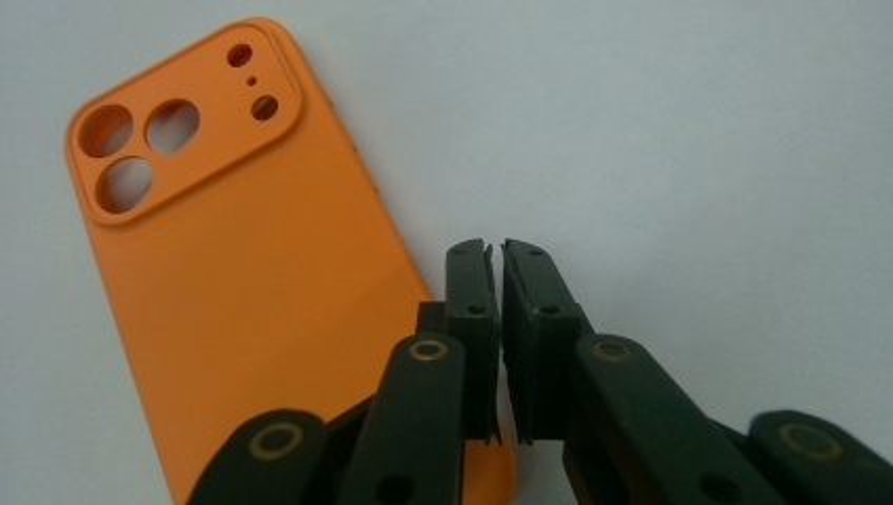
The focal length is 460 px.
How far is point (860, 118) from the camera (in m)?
0.12
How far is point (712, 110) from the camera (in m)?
0.12
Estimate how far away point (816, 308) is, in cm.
10.8
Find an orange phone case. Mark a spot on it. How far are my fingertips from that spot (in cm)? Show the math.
Where the fingertips would meet: at (486, 282), depth: about 11.4 cm
Orange phone case: at (264, 287), depth: about 11.4 cm
Forward = object depth - fingertip depth = 11.4 - 11.4 = 0.0 cm
Right of the fingertips: about -5.5 cm
Down from the fingertips: about 0.1 cm
Distance = sqrt(forward^2 + right^2 + down^2) = sqrt(0.0^2 + (-5.5)^2 + 0.1^2) = 5.5 cm
